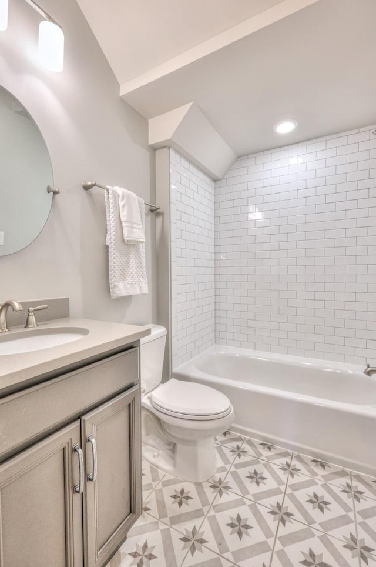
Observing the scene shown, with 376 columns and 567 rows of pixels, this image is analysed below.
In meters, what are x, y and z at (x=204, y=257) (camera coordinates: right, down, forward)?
(0.16, -0.25, 2.54)

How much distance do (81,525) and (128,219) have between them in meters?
1.40

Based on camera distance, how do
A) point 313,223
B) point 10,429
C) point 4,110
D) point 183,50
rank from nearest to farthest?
point 10,429 < point 4,110 < point 183,50 < point 313,223

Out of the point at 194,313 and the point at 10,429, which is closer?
the point at 10,429

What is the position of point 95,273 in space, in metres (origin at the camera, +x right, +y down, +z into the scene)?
(-0.55, -0.06, 1.53)

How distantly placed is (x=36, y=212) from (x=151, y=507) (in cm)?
157

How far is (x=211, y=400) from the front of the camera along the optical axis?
148cm

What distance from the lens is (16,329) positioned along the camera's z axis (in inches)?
42.1

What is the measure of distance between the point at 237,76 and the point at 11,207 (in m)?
1.48

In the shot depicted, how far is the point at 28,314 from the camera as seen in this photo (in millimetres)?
1111

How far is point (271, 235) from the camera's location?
245 centimetres

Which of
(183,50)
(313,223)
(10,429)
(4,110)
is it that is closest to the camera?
(10,429)

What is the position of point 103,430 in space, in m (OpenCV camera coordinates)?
(-0.31, 0.53, 0.92)

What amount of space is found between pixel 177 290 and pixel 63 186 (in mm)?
1123

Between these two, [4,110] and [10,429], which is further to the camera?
[4,110]

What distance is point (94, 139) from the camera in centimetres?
151

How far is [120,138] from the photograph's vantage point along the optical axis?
1.71m

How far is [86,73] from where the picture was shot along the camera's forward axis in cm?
147

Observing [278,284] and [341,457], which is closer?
[341,457]

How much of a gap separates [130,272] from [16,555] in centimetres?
125

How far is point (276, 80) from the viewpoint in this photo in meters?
1.58

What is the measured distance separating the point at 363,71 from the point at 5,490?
2.48 metres

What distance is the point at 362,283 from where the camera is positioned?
2.11 metres
